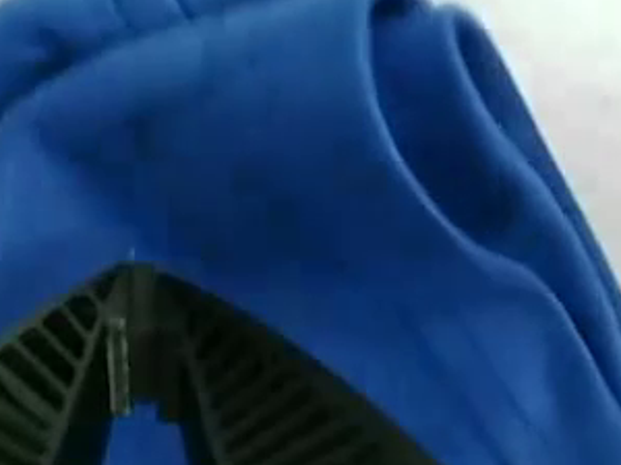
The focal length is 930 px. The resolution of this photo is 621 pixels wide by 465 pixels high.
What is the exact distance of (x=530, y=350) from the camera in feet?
0.477

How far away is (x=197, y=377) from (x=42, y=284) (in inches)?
1.41

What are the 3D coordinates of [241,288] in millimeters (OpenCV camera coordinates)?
(-10, 8, 140)

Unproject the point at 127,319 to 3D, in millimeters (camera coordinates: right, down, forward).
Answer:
(-23, 11, 119)

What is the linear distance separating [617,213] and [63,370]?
98 mm

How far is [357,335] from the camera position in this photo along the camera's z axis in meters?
0.143

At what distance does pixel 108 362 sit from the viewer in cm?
11.6

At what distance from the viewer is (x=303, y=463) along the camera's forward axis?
0.096 meters

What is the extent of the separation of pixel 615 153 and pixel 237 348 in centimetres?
8.0

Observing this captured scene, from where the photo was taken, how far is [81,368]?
10.7 cm

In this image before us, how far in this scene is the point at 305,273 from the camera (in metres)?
0.139

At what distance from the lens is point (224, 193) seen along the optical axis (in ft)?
0.431

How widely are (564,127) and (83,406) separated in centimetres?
9.3

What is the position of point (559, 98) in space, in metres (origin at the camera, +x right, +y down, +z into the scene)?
(0.040, -0.022, 0.158)

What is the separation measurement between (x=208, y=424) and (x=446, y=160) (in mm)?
55

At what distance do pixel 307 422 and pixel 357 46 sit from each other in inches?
1.94

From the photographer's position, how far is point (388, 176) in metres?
0.129

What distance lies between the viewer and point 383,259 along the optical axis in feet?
0.450
